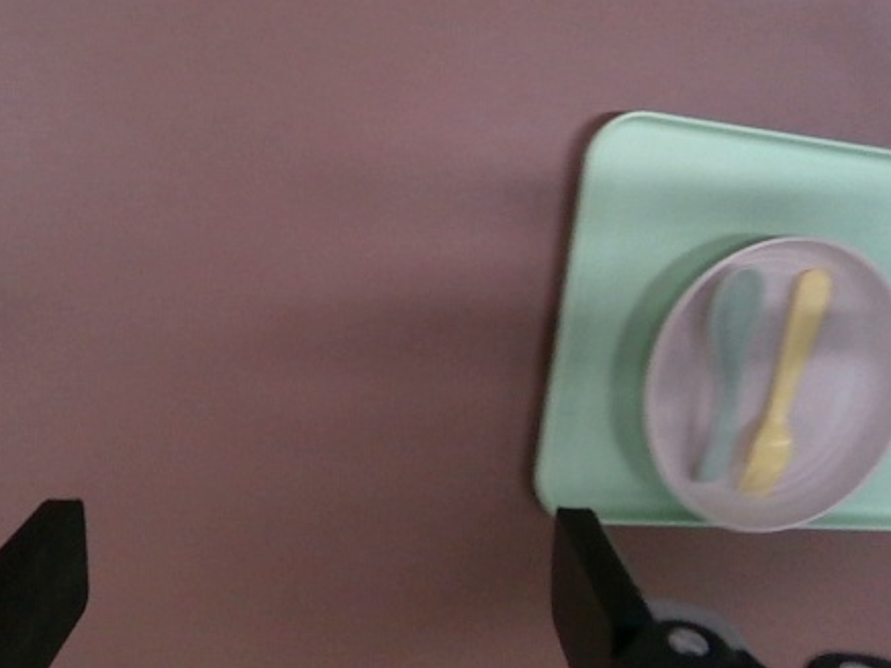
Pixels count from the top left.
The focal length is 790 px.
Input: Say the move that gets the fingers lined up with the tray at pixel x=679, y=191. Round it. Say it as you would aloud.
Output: Twenty-one centimetres right, seven centimetres up
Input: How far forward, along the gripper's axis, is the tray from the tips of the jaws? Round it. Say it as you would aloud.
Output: Thirty-five centimetres
